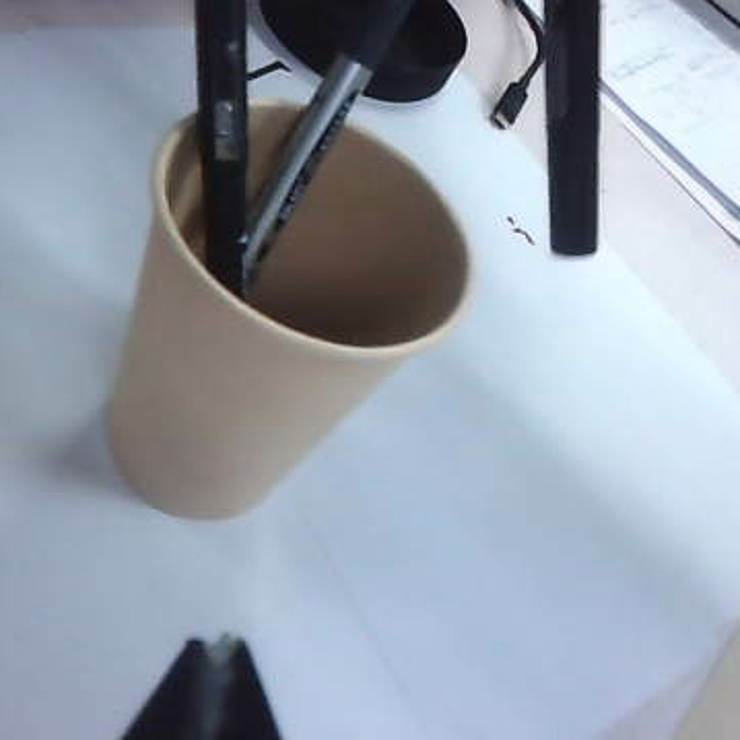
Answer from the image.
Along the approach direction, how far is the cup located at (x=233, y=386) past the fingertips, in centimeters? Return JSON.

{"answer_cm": 9.9}

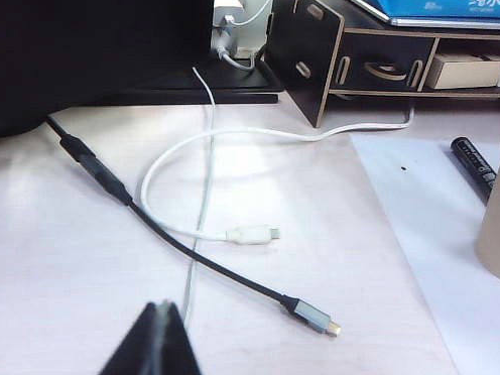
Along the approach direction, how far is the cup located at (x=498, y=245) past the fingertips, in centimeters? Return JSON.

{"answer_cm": 17.8}

